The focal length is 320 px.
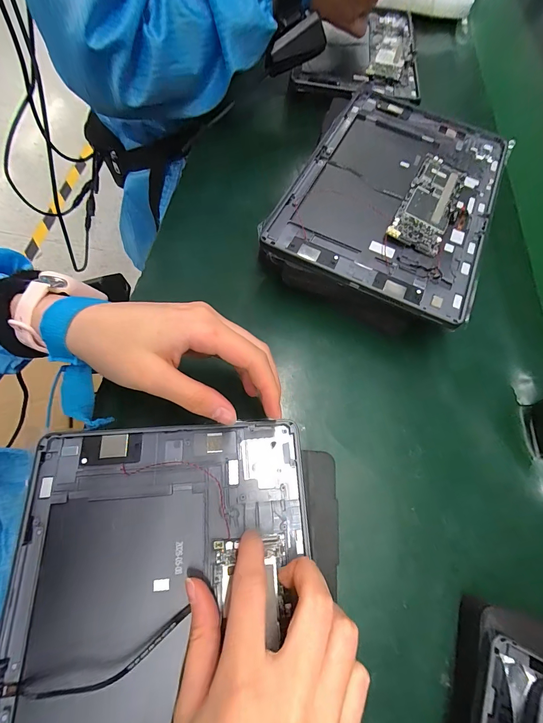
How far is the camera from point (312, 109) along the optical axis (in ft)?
1.36

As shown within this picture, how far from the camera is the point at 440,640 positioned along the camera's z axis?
201mm

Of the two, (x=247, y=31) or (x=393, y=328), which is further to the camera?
(x=247, y=31)

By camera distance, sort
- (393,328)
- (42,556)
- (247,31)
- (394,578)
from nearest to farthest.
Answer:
(42,556)
(394,578)
(393,328)
(247,31)

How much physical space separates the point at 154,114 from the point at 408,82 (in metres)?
0.32

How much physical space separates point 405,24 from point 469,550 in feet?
2.23

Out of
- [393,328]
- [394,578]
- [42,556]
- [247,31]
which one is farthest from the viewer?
[247,31]

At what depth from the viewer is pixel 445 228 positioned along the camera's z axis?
27.2 centimetres

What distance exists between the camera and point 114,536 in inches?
7.54

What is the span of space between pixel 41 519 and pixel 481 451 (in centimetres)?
30.9

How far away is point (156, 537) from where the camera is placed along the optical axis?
7.59 inches

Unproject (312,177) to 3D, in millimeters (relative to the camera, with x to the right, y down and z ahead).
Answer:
(36, -164, 282)

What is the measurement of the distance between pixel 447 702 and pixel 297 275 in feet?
0.96

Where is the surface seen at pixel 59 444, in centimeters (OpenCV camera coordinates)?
(-13.8, 5.4, 20.6)

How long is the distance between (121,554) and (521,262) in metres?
0.44

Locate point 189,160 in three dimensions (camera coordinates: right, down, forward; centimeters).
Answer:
(-10.5, -26.0, 40.8)

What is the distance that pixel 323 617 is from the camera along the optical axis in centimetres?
14.3

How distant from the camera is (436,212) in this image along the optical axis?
10.89 inches

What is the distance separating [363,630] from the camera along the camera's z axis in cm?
19.9

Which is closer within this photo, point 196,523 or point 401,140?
point 196,523

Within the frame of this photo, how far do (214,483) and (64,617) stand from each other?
0.10 meters

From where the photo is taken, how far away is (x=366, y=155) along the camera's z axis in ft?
1.02

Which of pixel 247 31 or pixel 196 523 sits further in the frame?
pixel 247 31
